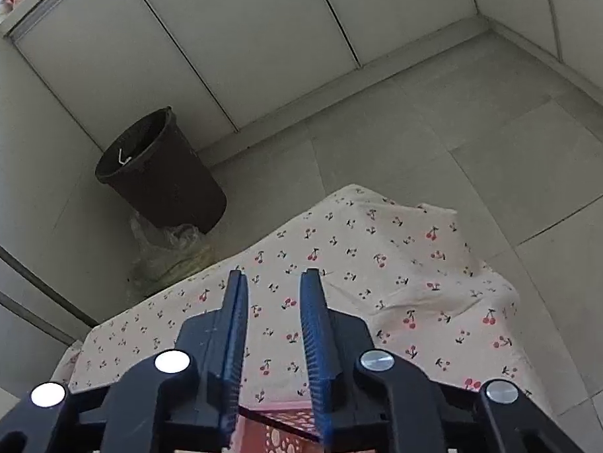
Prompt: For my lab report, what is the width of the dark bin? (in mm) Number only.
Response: 210

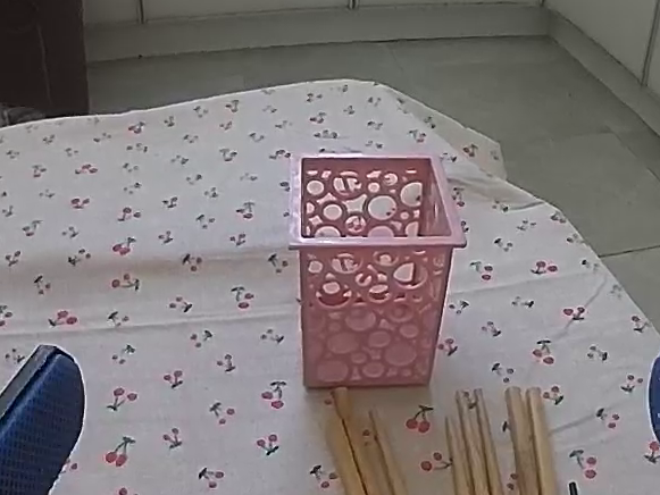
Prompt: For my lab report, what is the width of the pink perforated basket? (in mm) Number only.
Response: 68

